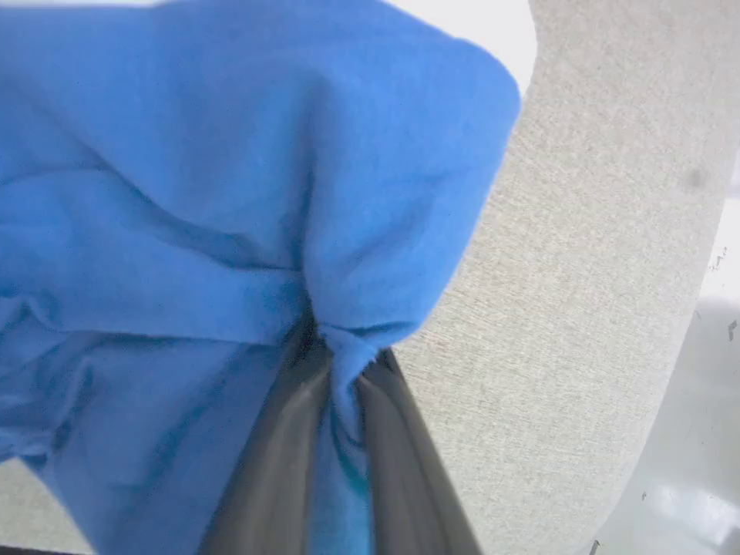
Q: Can the camera see the garment right now? Reply YES or NO.
A: YES
Q: From this vantage point, how far off is the point at (603, 361)?
A: 219 millimeters
Q: Can you tell how far the point at (490, 339) is from the camera?
A: 181 millimeters
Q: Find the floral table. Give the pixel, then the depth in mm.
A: floral table not found
Q: Give a pixel on the table, and its distance along the optical axis in mm.
A: (564, 270), 197 millimeters
